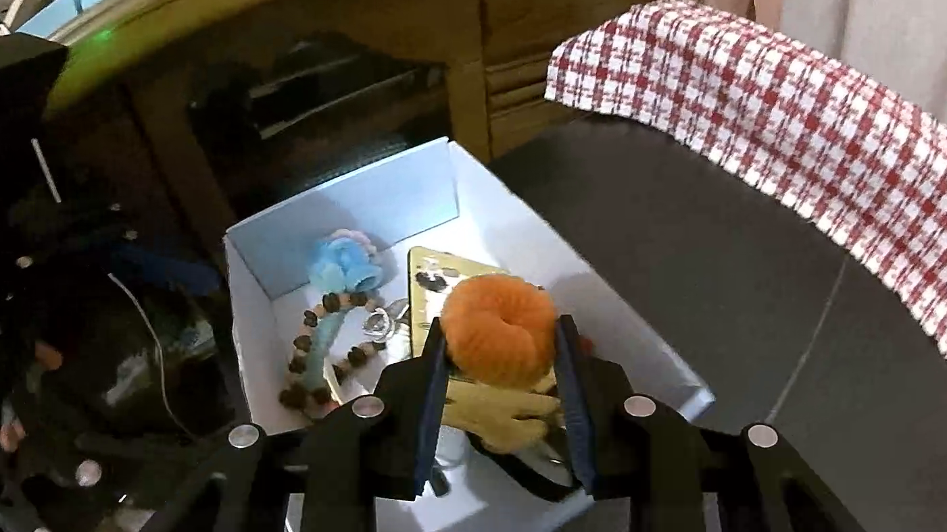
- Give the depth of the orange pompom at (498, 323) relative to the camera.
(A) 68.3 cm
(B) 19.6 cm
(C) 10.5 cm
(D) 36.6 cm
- (C) 10.5 cm
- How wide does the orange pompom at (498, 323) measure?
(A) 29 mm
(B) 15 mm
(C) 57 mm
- (A) 29 mm
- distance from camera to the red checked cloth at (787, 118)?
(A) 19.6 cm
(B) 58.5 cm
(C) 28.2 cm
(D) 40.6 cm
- (C) 28.2 cm
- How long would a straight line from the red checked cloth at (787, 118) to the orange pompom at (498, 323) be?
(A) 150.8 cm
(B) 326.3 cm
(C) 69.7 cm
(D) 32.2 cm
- (D) 32.2 cm
